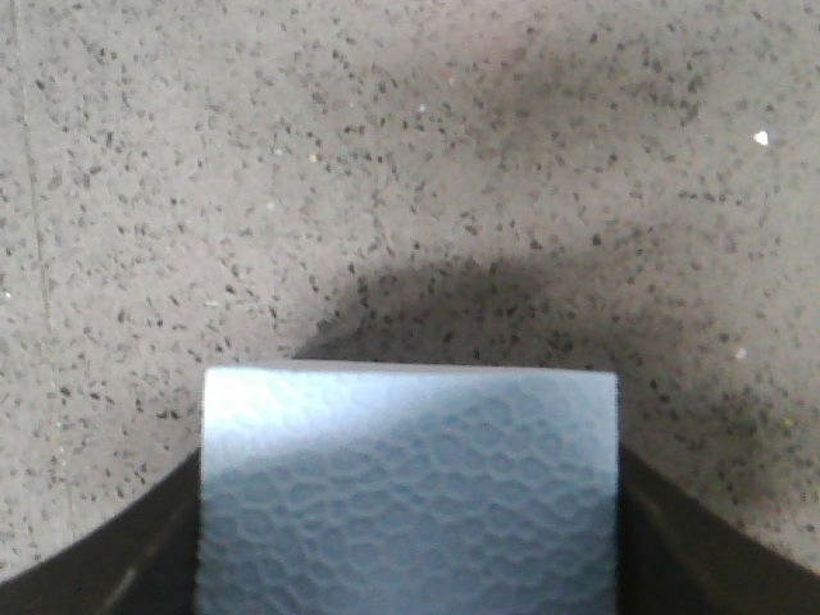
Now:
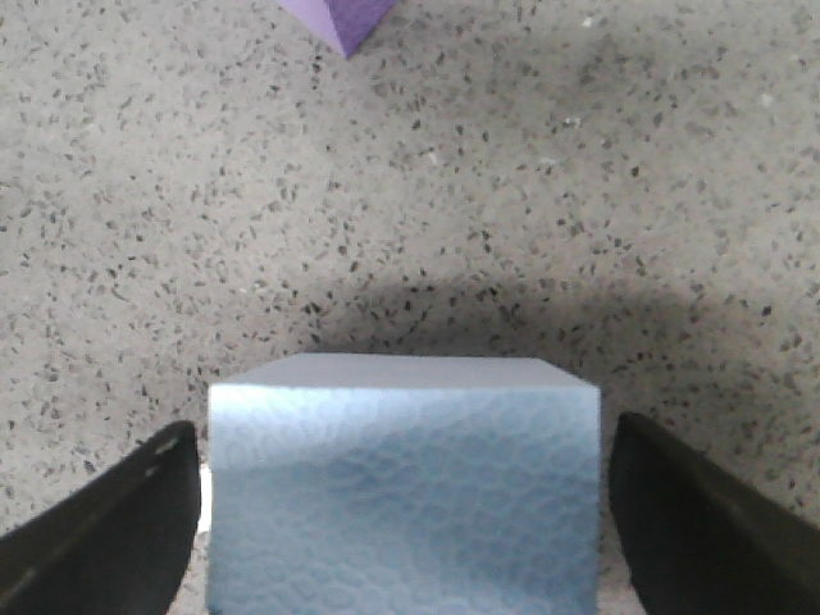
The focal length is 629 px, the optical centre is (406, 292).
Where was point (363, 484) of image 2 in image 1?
moved
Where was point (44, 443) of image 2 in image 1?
out of view
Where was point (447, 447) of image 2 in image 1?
moved
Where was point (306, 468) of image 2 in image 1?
moved
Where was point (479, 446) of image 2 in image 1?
moved
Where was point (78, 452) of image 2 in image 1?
out of view
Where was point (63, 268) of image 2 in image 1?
out of view
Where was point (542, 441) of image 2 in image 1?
moved
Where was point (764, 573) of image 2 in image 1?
on the gripper
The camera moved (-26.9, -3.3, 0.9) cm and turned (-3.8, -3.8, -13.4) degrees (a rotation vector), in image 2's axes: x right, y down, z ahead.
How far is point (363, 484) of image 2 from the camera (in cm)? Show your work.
Match in image 1: it moved, so can't triangulate
Depth ~ 9.6 cm
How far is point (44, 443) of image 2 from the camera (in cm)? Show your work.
Match in image 1: out of view, so can't triangulate
Depth ~ 16.0 cm
